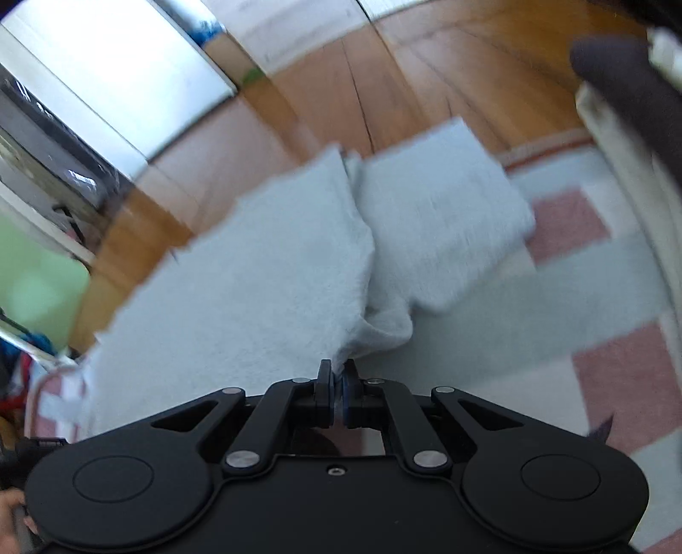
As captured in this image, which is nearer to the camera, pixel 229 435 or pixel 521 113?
pixel 229 435

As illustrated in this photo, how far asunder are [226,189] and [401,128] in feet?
1.065

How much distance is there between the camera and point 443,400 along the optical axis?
0.080 metres

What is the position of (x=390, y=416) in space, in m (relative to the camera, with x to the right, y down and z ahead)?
(0.015, 0.032, 0.076)

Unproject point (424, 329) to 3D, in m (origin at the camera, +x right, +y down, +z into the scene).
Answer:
(0.059, 0.024, 0.199)

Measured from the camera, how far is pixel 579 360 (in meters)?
0.133

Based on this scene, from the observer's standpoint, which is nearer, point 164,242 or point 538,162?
point 538,162

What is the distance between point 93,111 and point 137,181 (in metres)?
0.531

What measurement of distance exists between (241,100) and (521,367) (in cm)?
118.3

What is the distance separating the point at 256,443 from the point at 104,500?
1.41 inches

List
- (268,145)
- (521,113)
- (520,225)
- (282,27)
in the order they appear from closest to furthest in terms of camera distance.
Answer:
1. (520,225)
2. (521,113)
3. (268,145)
4. (282,27)

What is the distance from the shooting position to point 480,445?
5.7cm

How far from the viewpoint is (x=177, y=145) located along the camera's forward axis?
1.174 meters

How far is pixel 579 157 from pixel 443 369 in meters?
0.218

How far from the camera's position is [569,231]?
0.555 ft

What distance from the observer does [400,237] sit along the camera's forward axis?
0.245 metres

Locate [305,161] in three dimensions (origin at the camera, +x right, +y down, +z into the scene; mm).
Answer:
(-39, -184, 407)

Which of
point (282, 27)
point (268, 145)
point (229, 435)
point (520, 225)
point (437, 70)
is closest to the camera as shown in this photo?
point (229, 435)

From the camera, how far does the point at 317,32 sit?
0.851 meters

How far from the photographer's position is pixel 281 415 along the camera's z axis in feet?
0.244

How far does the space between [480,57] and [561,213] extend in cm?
35.8

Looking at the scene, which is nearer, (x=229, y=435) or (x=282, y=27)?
(x=229, y=435)

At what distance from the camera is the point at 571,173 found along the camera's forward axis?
18.5 centimetres
